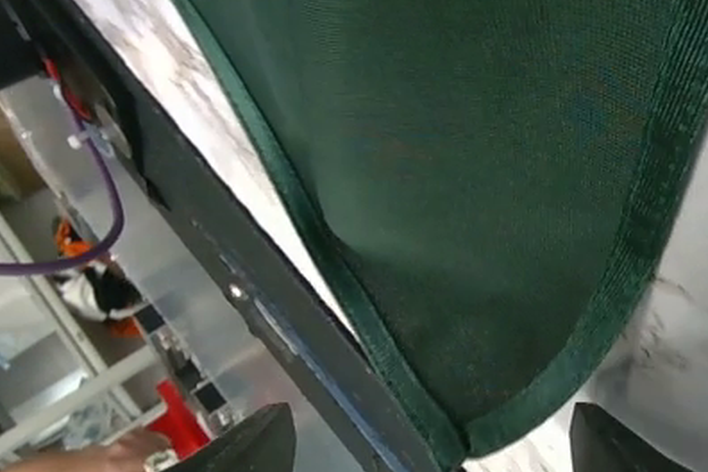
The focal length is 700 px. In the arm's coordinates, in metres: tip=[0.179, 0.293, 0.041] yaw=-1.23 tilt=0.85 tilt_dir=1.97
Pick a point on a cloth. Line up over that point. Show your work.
Cloth: at (472, 81)
Where the gripper would land: (480, 381)
Gap right in the picture ≈ -0.013 m
Gap up in the picture ≈ 0.064 m
Picture right, in the arm's axes = (cos(yaw), sin(yaw)) = (cos(-1.23), sin(-1.23)) = (0.334, -0.942)
Picture up, in the arm's axes = (-sin(yaw), cos(yaw)) = (0.942, 0.334)
Move = gap right × picture right + gap up × picture up = -0.013 × (0.334, -0.942) + 0.064 × (0.942, 0.334) = (0.056, 0.034) m
Goal = tip + move = (0.179, 0.293) + (0.056, 0.034) = (0.235, 0.327) m
Distance to move = √(0.056² + 0.034²) = 0.066 m
Lined up already (within 0.02 m)? 0.066 ≥ 0.02, so no
